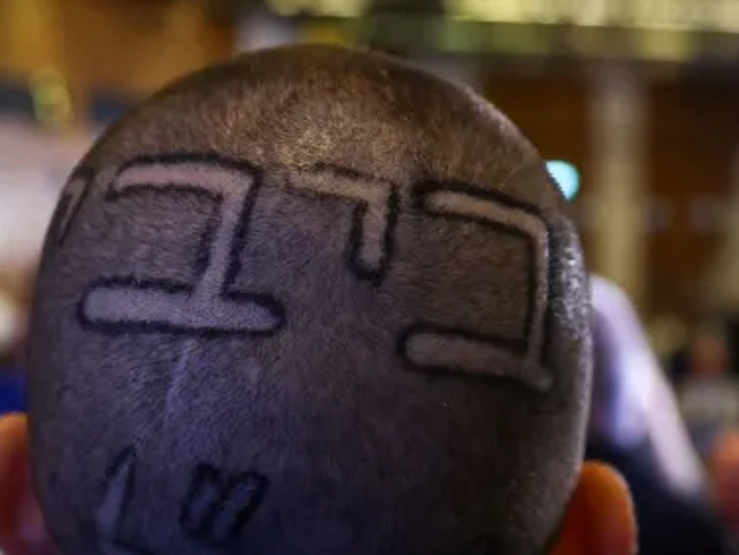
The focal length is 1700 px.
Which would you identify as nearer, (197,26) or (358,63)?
(358,63)

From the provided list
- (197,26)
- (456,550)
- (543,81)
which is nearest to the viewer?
(456,550)

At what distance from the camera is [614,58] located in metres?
24.5

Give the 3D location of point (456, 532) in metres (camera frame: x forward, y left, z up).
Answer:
(0.90, -0.05, -0.13)

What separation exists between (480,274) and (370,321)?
77mm

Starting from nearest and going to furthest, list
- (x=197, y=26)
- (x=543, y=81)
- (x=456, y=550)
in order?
(x=456, y=550) → (x=197, y=26) → (x=543, y=81)

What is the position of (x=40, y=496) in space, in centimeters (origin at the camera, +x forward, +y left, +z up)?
(97, 19, -13)

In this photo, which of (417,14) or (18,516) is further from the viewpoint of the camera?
(417,14)

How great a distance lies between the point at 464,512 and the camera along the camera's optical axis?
898 millimetres

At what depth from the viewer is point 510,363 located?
923mm

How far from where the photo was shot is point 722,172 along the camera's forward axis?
87.8 ft

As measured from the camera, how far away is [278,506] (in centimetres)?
88

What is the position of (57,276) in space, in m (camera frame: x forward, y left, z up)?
(0.95, 0.17, 0.00)

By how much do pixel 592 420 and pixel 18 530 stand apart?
1.24m

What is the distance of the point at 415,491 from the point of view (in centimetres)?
89

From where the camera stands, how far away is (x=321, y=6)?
65.4 feet

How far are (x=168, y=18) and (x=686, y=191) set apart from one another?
1074 centimetres

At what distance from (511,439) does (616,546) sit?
115mm

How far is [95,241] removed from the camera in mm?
939

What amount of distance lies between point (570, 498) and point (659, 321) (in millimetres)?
24495

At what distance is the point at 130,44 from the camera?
58.5 ft

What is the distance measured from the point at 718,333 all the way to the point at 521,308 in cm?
1016

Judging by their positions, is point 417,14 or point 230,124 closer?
point 230,124
